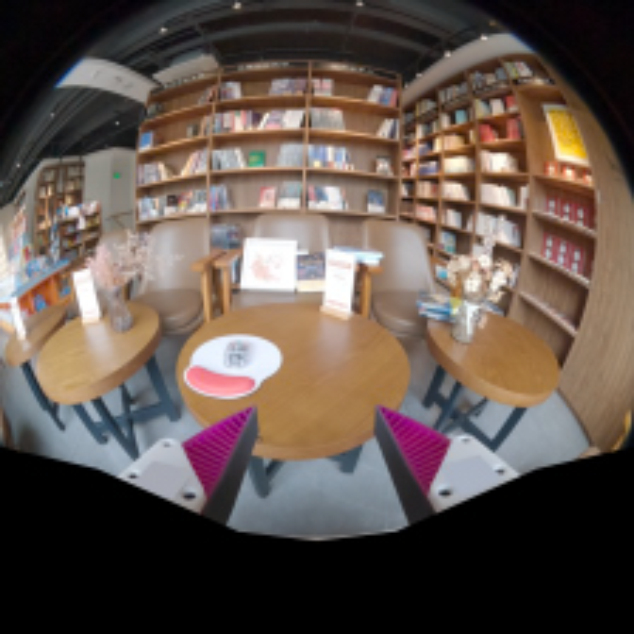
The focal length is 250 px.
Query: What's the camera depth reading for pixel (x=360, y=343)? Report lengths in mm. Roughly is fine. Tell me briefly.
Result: 699 millimetres from the camera.
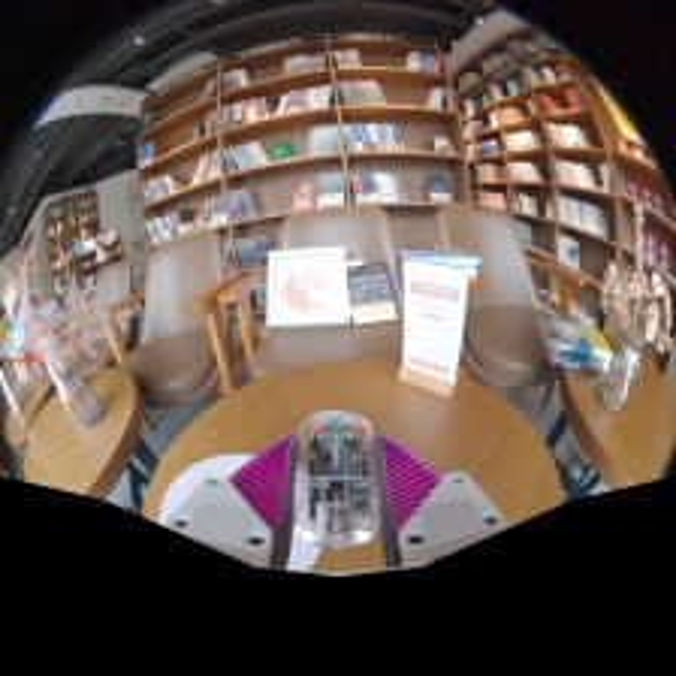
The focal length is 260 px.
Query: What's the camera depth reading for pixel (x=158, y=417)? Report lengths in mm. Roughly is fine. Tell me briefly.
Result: 1140 millimetres from the camera.
